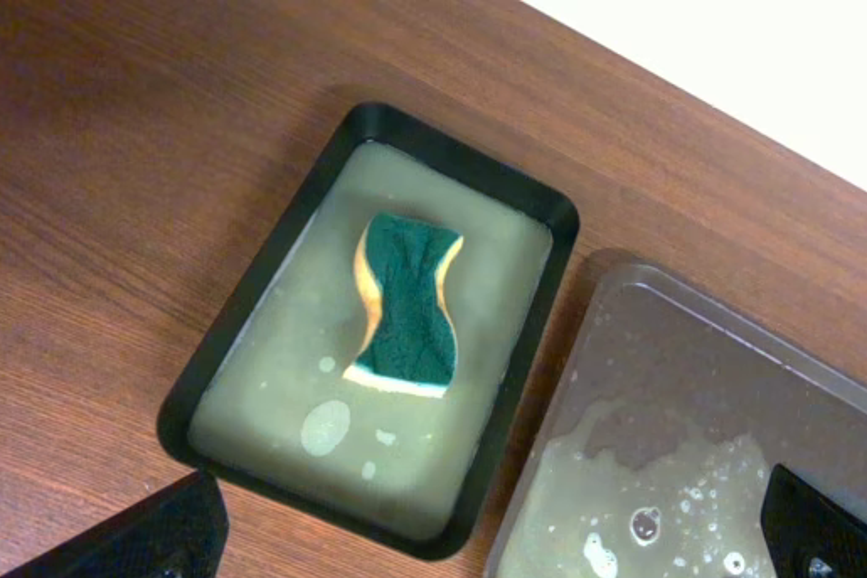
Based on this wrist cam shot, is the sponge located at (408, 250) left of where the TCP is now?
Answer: yes
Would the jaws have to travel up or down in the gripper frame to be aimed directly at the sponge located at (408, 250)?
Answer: The gripper should go down.
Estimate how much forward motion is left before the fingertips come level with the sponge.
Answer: The sponge is 10.9 inches ahead.
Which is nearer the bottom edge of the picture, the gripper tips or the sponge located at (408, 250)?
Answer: The gripper tips are closer to the bottom edge than the sponge located at (408, 250).
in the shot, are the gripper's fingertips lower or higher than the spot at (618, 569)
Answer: In the shot, the gripper's fingertips appear higher than the spot at (618, 569).
